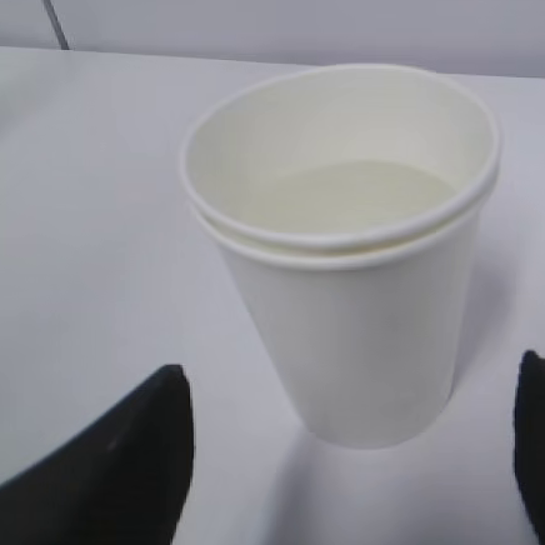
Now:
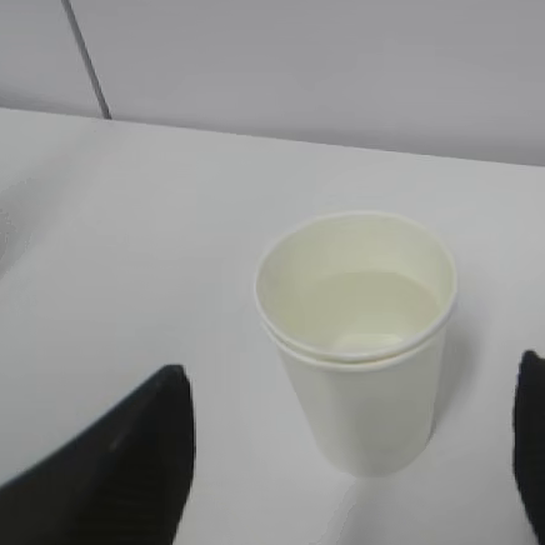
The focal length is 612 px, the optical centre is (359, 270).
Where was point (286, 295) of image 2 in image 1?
[240, 186]
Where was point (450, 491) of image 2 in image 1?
[479, 470]
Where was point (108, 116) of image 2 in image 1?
[65, 47]
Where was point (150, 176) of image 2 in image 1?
[106, 105]
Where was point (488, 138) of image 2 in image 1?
[513, 49]
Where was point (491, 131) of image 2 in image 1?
[518, 40]
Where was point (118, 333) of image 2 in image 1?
[43, 274]
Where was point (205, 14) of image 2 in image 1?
out of view
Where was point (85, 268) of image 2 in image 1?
[15, 202]
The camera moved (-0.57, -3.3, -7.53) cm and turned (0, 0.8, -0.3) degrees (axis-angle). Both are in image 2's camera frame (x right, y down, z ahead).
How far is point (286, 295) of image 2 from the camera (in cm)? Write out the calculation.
Same point in image 1: (240, 186)
Lens distortion: small
Without the rotation = (240, 186) rotated by (0, -0.8, 0.3) degrees = (232, 185)
Parallax in y = 185 - 295 = -110 px
Pixels from centre = 185 - 270 = -85 px
Depth = (focal length · move down - pixels from centre · move ahead) / parallax = (612 · (-3.3) - (-85) · (-7.53)) / (-110) = (-2019.6 - 640.05) / (-110) = -2659.65 / (-110) = 24.2 cm
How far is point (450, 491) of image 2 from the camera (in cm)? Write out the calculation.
Same point in image 1: (479, 470)
Lens distortion: small
Without the rotation = (479, 470) rotated by (0, -0.8, 0.3) degrees = (469, 470)
Parallax in y = 470 - 491 = -21 px
Pixels from centre = 470 - 270 = 200 px
Depth = (focal length · move down - pixels from centre · move ahead) / parallax = (612 · (-3.3) - 200 · (-7.53)) / (-21) = (-2019.6 - (-1506)) / (-21) = -513.6 / (-21) = 24.5 cm
